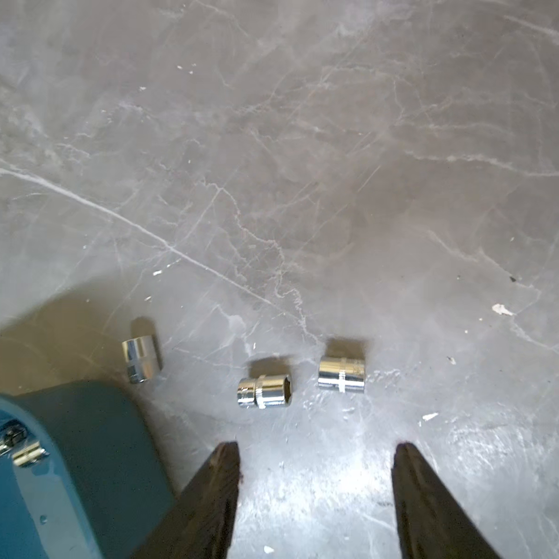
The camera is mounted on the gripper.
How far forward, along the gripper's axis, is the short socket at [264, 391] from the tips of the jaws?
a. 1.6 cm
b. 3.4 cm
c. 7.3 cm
c.
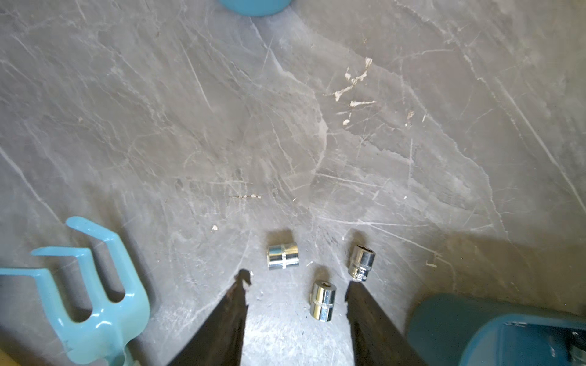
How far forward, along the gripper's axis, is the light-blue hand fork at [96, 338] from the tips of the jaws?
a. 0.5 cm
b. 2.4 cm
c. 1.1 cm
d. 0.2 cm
b.
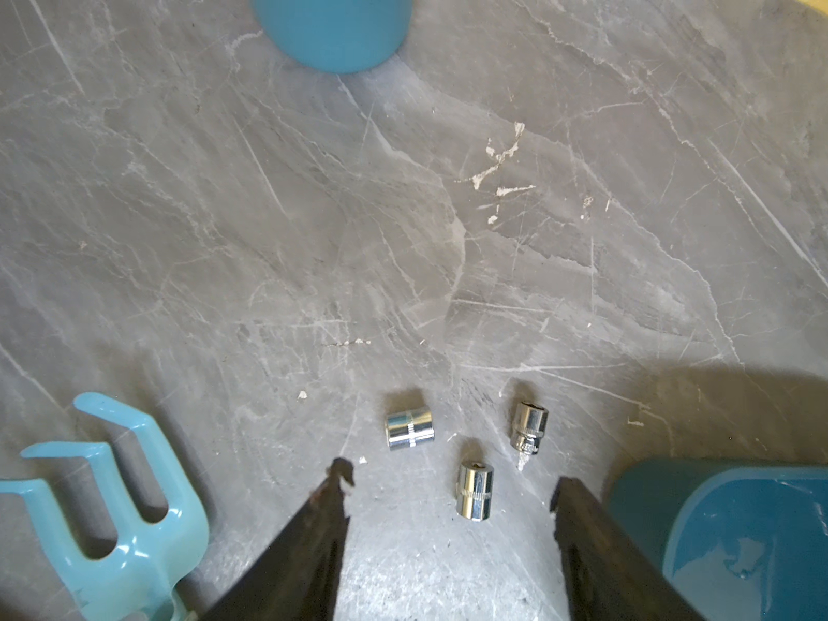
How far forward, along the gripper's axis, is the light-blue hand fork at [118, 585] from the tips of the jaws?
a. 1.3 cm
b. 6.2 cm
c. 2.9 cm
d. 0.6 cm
c.
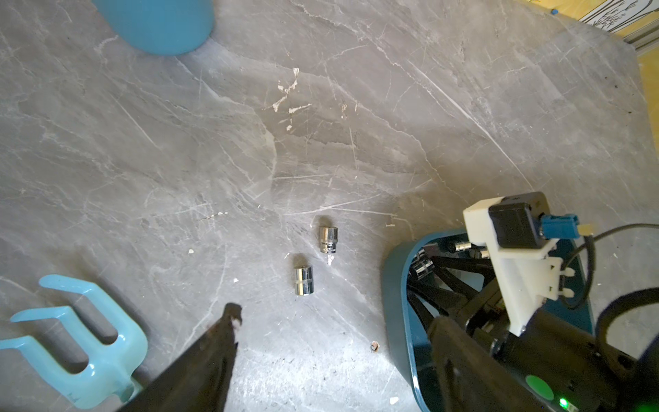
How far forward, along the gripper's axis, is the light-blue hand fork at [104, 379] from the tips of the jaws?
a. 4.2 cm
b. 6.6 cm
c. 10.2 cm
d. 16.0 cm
a.
